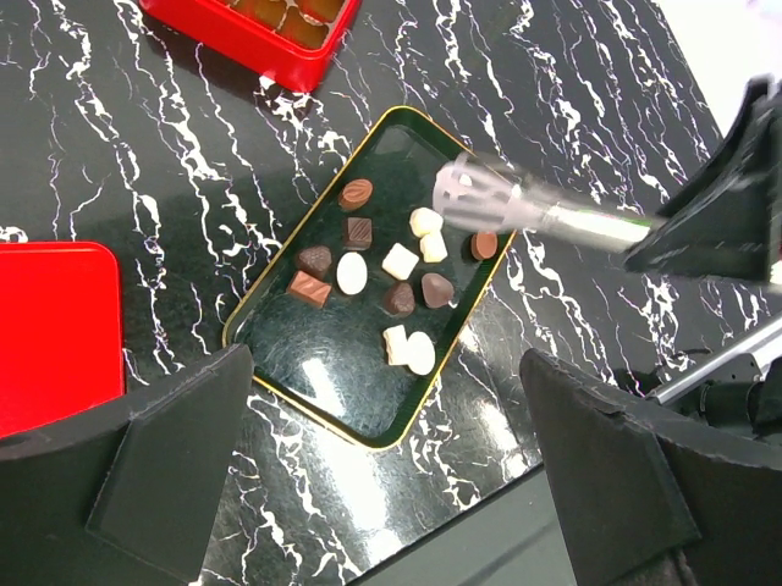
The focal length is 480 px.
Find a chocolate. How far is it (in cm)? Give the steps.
Location: (438, 289)
Opposite edges: (438, 274), (438, 307)
Size in the image = 307 - 274 = 33 px
Physical size ≈ 3.2 cm
Distance from the camera = focal length × physical size / size in the image = 480 × 3.2 / 33 = 46.5 cm
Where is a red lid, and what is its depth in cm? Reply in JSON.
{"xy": [61, 318], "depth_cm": 37.0}
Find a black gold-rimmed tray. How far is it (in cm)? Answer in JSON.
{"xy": [319, 357], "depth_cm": 42.9}
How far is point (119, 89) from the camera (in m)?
0.42
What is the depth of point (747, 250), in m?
0.27
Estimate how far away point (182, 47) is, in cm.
44.9
